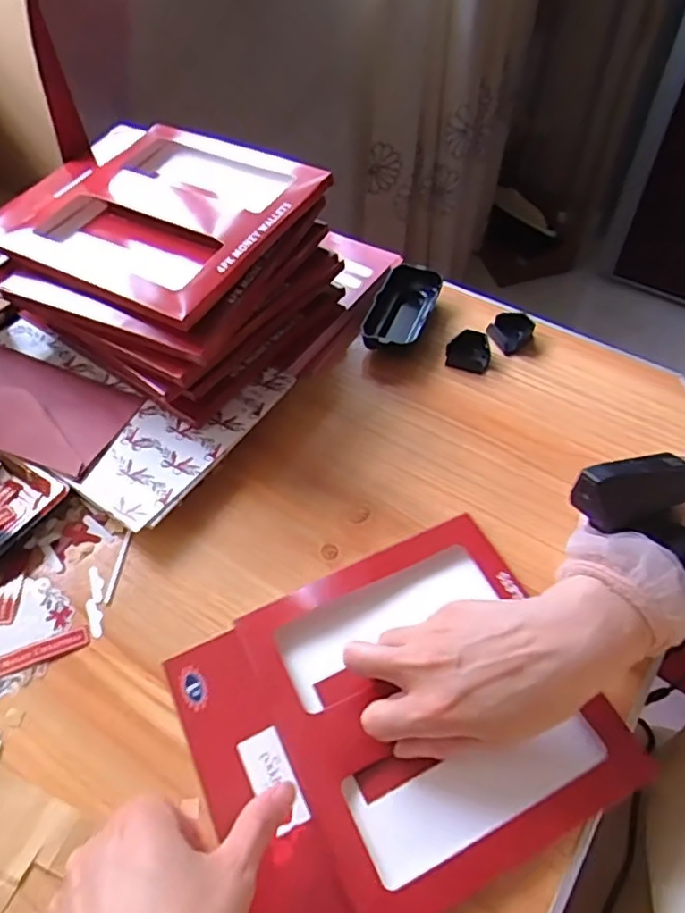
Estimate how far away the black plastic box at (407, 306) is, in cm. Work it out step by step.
Edges: (419, 266), (378, 348)
Physical size ≈ 8.6 cm
Size in the image = √((419 - 378)² + (348 - 266)²) = 92 px
Focal length ≈ 620 px
Depth = focal length · physical size / size in the image = 620 · 8.6 / 92 = 58.0 cm
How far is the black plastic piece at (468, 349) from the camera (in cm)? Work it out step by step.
Edges: (445, 352), (491, 352)
Physical size ≈ 4.1 cm
Size in the image = 491 - 445 = 46 px
Depth = focal length · physical size / size in the image = 620 · 4.1 / 46 = 55.3 cm
